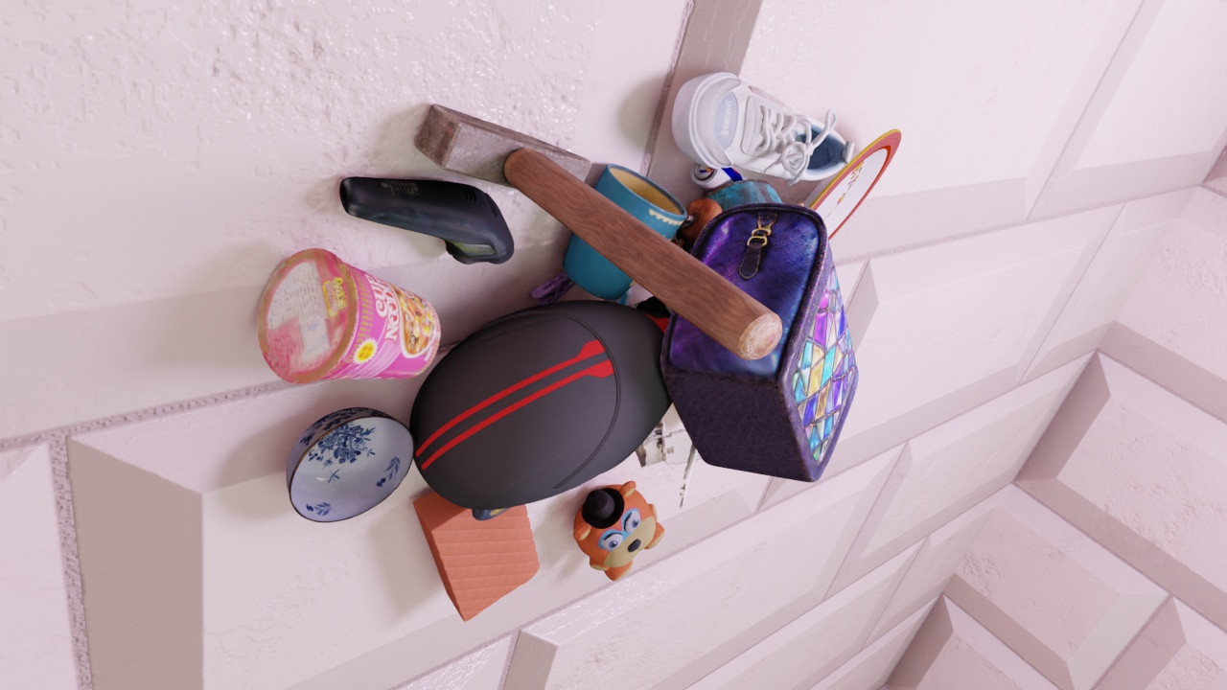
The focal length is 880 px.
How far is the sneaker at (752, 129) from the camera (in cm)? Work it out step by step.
Edge pixels: (671, 130), (835, 122)
Actual span parallel to the image plane ≈ 15.7 cm
Span in the image = √((835 − 671)² + (130 − 122)²) = 164 px
Depth = focal length × actual span ÷ span in the image = 880 × 15.7 ÷ 164 = 84.2 cm
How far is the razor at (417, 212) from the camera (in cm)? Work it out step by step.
Edge pixels: (342, 179), (513, 253)
Actual span parallel to the image plane ≈ 14.4 cm
Span in the image = √((513 − 342)² + (253 − 179)²) = 186 px
Depth = focal length × actual span ÷ span in the image = 880 × 14.4 ÷ 186 = 68.1 cm
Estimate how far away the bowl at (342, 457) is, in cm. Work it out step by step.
Edge pixels: (287, 465), (411, 464)
Actual span parallel to the image plane ≈ 10.7 cm
Span in the image = √((411 − 287)² + (465 − 464)²) = 124 px
Depth = focal length × actual span ÷ span in the image = 880 × 10.7 ÷ 124 = 75.9 cm
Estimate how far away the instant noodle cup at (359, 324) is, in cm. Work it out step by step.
Edge pixels: (256, 315), (438, 316)
Actual span parallel to the image plane ≈ 13.7 cm
Span in the image = √((438 − 256)² + (316 − 315)²) = 182 px
Depth = focal length × actual span ÷ span in the image = 880 × 13.7 ÷ 182 = 66.2 cm
